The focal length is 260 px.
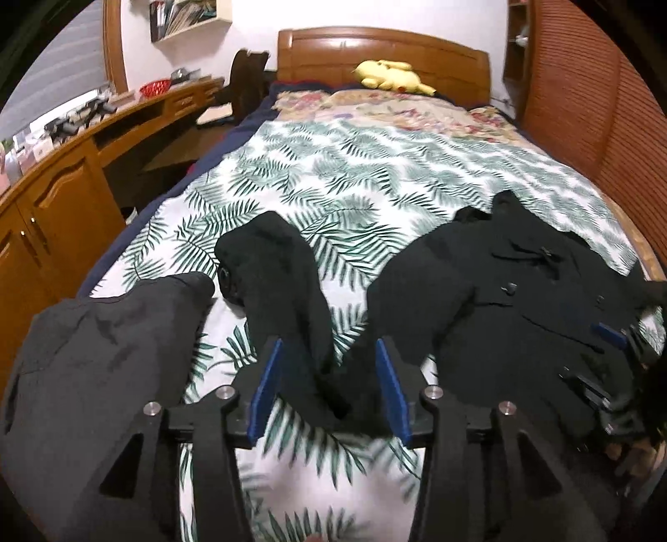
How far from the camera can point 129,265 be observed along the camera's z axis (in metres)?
0.290

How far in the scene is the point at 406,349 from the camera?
0.199 metres

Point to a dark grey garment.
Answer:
(96,375)

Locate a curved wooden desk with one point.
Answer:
(62, 179)

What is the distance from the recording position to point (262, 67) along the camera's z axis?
36.89 inches

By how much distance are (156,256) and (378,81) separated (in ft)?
4.602

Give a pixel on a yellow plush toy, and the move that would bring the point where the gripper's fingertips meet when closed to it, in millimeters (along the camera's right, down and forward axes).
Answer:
(392, 77), offset (343, -1156, 947)

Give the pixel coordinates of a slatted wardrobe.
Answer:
(584, 104)

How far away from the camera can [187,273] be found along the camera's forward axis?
9.29 inches

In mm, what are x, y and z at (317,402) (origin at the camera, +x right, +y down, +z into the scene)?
(-9, 82, 155)

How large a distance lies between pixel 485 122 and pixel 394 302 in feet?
4.724

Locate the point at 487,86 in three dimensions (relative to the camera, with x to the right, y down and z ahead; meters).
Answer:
(1.084, -1.330, 1.143)

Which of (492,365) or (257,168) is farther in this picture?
(257,168)

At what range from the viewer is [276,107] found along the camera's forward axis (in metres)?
1.006

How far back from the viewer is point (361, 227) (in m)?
0.340

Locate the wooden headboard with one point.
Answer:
(375,45)

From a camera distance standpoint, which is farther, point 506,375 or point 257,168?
point 257,168

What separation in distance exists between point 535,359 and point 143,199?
4.512 feet

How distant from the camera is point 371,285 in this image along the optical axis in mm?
247

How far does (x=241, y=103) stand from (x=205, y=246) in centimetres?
90.1

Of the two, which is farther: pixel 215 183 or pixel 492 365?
pixel 215 183

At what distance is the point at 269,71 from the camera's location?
121.0 cm
